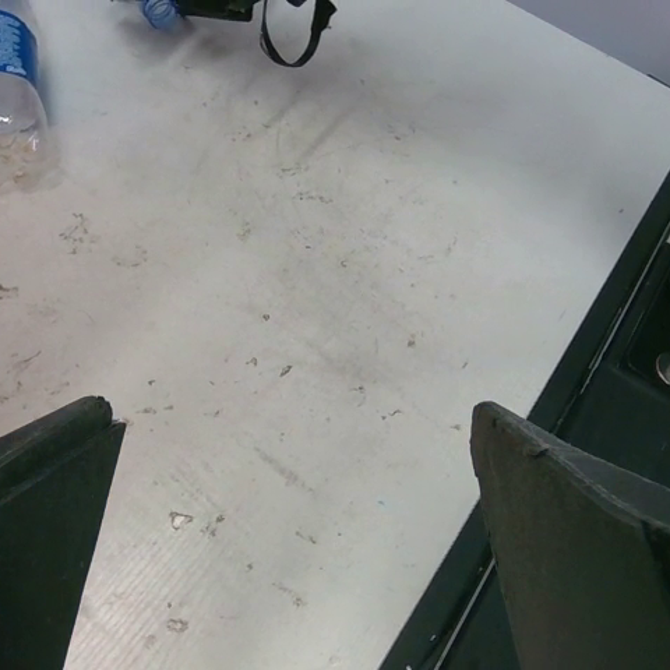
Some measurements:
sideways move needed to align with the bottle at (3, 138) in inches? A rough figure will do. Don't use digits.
Nine inches to the left.
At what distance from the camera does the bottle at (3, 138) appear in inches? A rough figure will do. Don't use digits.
Seventeen inches.
